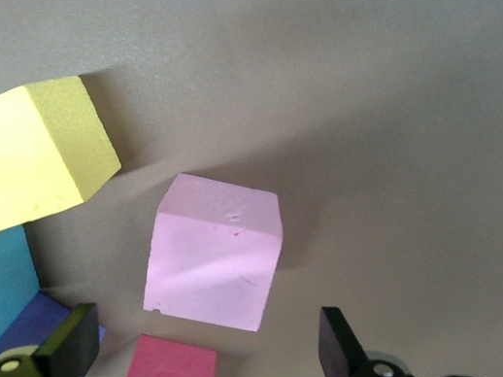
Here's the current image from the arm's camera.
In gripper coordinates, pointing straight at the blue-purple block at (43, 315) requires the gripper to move down.
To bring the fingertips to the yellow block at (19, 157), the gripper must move 3.5 inches left, 2.9 inches up and 0.7 inches forward.
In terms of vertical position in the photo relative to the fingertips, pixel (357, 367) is further down.
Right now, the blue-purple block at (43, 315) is 6.2 inches from the gripper tips.
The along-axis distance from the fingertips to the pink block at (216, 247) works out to 1.0 inches.
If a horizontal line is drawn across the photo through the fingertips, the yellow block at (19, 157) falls above it.
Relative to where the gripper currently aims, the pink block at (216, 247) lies 0.1 inches right and 1.1 inches up.
